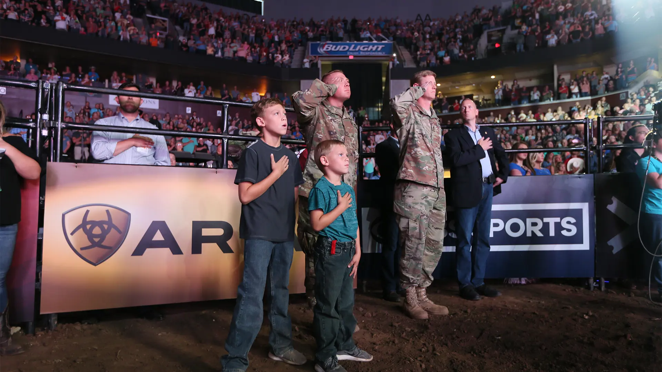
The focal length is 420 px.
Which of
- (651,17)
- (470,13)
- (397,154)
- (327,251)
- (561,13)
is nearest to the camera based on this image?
(327,251)

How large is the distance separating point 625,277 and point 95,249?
4.84 metres

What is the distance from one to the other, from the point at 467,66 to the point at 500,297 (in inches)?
857

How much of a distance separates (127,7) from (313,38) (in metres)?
10.7

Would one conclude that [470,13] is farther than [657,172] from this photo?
Yes

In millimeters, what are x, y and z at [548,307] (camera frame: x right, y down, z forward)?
(1886, 1053, 3689)

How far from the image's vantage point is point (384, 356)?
8.48 feet

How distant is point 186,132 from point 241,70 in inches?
753

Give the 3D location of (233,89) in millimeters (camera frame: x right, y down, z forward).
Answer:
(-5309, -5290, 23141)

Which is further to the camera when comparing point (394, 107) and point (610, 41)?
point (610, 41)

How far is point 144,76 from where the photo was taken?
2069cm

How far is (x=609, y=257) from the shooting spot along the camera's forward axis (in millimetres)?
4328

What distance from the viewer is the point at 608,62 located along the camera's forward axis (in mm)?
20844

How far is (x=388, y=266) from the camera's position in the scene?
412 cm

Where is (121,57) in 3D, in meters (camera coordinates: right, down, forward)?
(-9.10, -5.60, 18.41)

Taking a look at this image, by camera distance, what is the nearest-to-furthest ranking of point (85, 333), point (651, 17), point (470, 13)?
point (85, 333) < point (651, 17) < point (470, 13)

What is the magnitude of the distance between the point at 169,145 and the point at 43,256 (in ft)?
29.5

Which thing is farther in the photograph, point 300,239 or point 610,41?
point 610,41

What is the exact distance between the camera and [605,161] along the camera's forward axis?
5.89 meters

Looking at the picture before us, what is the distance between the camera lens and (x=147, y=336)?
2.97 metres

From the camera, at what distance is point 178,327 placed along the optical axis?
126 inches

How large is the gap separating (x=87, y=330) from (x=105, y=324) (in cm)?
17

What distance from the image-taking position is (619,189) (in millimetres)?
4316
